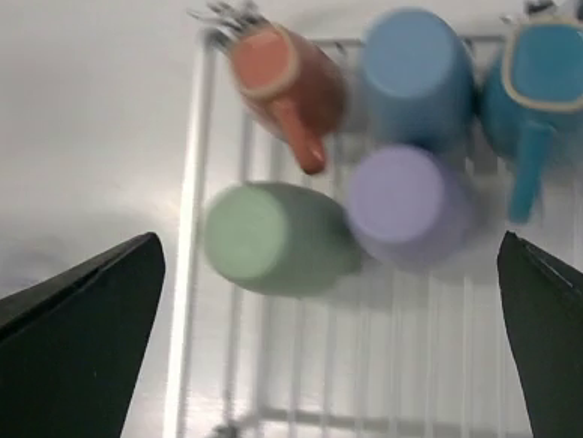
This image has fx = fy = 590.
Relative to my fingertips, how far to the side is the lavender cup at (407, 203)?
3.5 cm to the right
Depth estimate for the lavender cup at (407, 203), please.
30.7 cm
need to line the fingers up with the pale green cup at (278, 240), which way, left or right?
left
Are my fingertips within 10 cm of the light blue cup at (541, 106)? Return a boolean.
false
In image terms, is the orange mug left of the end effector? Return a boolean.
true
